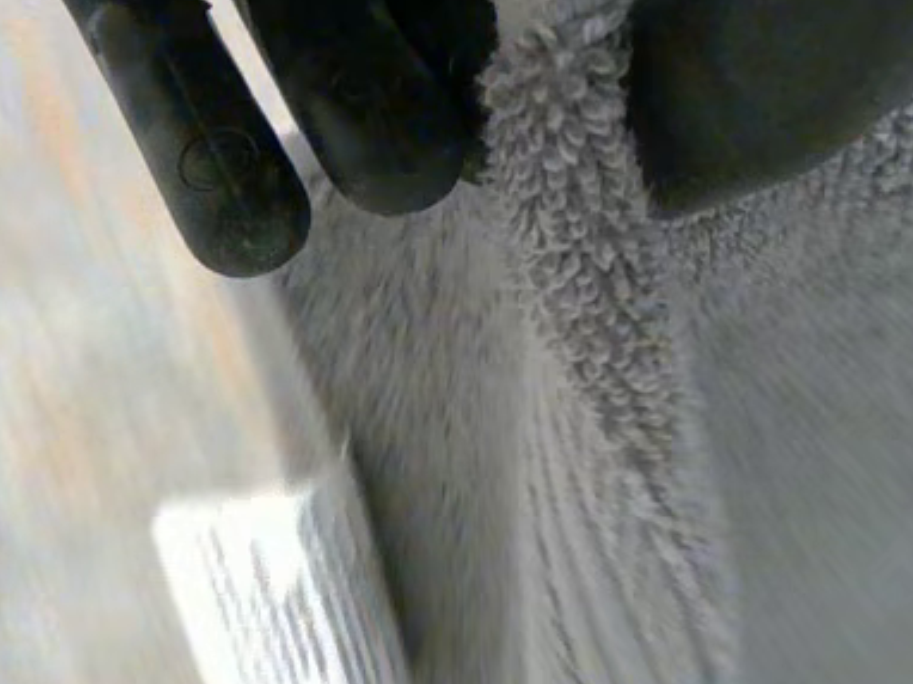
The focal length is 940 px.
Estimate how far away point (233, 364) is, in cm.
51.2
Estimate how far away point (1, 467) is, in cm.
48.0
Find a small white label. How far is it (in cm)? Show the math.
Location: (283, 634)
Edge pixels: (193, 656), (389, 600)
Span in the image = sqrt((389 - 193)**2 + (656 - 600)**2) = 204 px
Real span ~ 10.2 cm
Distance = focal length * real span / span in the image = 940 * 10.2 / 204 = 47.0 cm
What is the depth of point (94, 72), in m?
0.534
